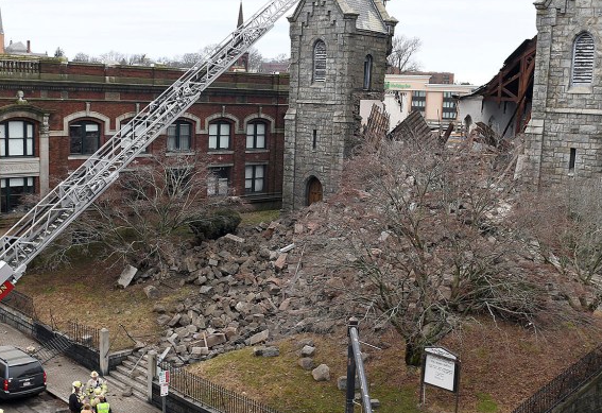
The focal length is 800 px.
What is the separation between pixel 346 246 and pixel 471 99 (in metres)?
24.0

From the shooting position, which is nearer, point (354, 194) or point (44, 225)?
point (354, 194)

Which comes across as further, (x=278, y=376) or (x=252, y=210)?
(x=252, y=210)

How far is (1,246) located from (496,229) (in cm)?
2132

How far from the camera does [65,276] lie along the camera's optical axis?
38.7 metres

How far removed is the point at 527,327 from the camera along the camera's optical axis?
26.2 meters

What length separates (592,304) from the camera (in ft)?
85.2

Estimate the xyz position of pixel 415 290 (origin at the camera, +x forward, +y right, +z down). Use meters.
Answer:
(23.25, 3.32, 2.44)

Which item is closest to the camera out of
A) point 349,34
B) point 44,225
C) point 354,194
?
point 354,194

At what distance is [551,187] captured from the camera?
31633 millimetres

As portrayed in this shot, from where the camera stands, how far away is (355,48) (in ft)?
140

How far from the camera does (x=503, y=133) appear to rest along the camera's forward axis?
141ft

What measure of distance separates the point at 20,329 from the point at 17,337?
912 millimetres

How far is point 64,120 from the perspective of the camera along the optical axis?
1609 inches

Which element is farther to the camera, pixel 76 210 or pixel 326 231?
pixel 76 210

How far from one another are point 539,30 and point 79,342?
2377cm

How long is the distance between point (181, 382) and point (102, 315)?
364 inches

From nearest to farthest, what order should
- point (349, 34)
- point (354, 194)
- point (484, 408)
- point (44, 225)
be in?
point (484, 408)
point (354, 194)
point (44, 225)
point (349, 34)

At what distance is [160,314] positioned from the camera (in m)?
32.9

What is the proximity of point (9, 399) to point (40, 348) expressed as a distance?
17.7ft

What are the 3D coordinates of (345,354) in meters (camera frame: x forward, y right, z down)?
(26.58, 1.48, 4.92)

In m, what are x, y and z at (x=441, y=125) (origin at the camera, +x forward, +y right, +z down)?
(46.15, 7.98, -4.59)

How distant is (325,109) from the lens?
144 ft
